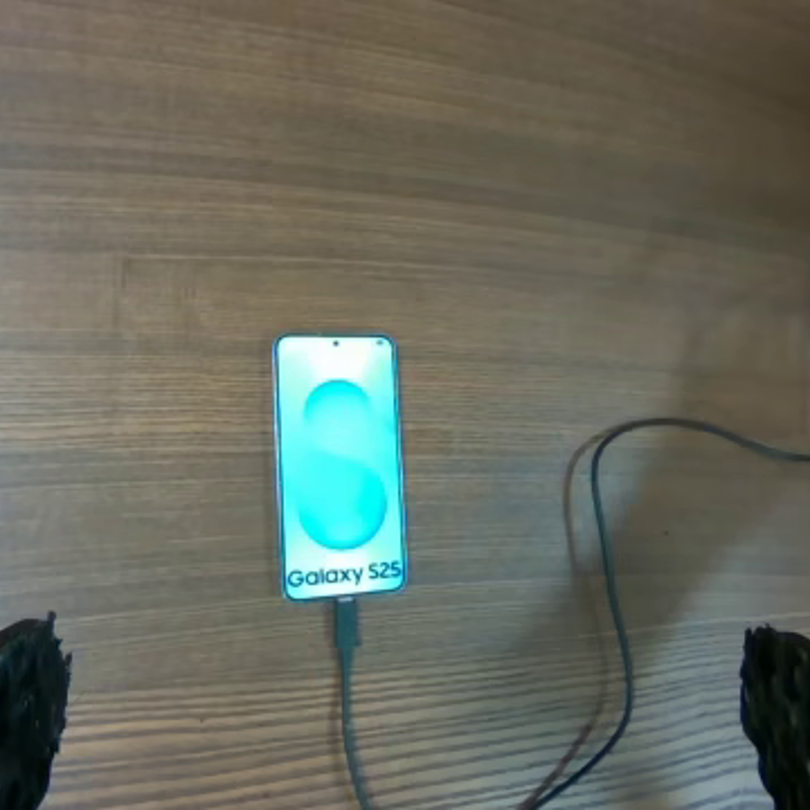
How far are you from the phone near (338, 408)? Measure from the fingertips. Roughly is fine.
Around 321 millimetres
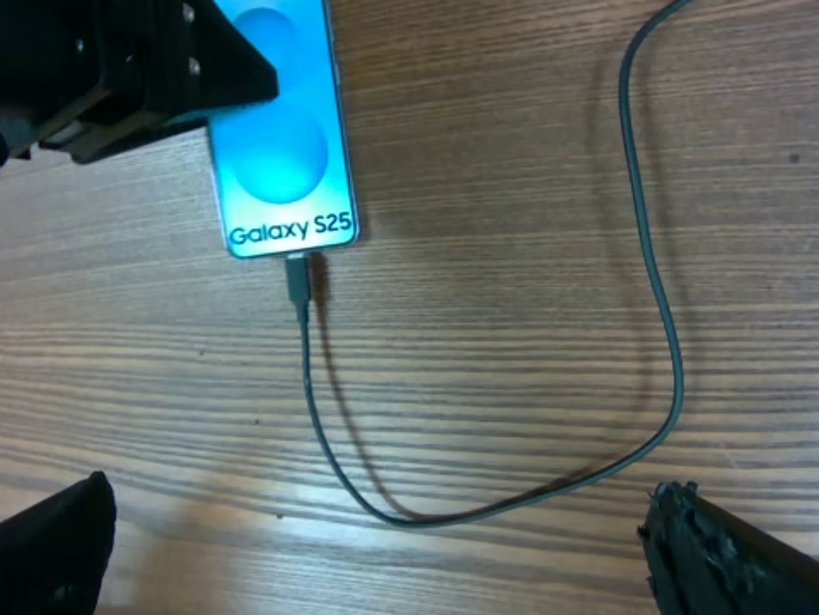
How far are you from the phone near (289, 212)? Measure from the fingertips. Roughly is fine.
Around 218 millimetres
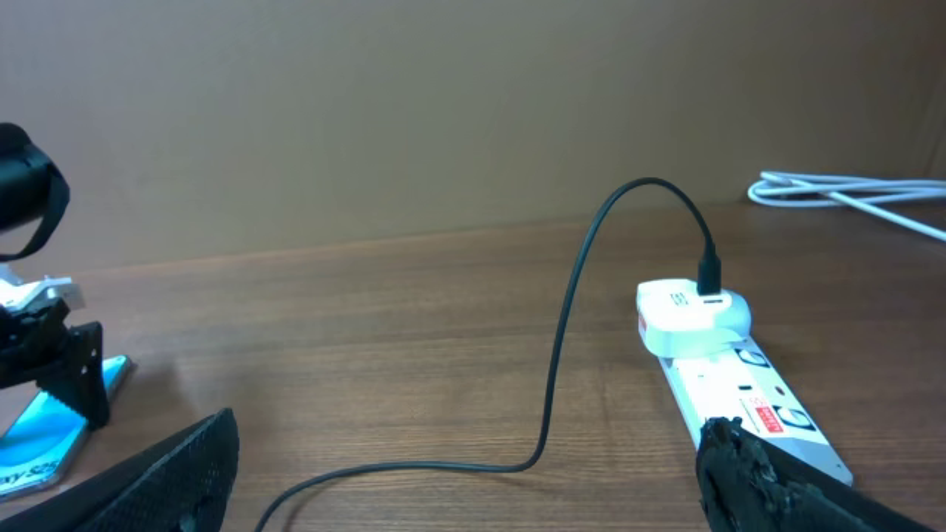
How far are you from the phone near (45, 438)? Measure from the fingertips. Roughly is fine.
Around 438 millimetres
